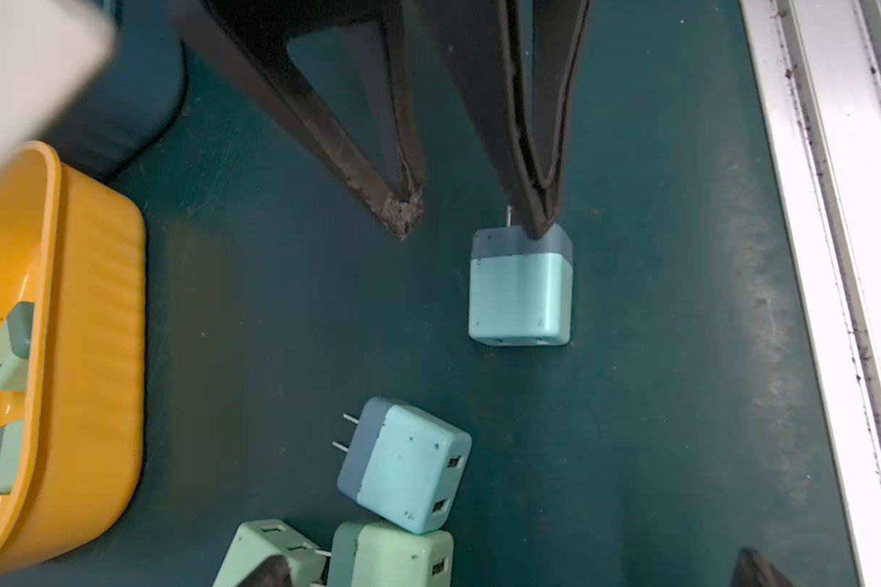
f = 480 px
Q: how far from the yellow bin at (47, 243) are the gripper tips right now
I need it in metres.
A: roughly 0.309 metres
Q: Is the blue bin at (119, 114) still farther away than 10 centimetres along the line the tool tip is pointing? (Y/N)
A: Y
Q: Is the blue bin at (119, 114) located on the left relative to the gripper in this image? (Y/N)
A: Y
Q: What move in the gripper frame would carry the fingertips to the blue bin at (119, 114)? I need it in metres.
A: 0.272 metres to the left; 0.030 metres up; 0.284 metres forward
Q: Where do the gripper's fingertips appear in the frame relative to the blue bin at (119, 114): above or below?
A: below
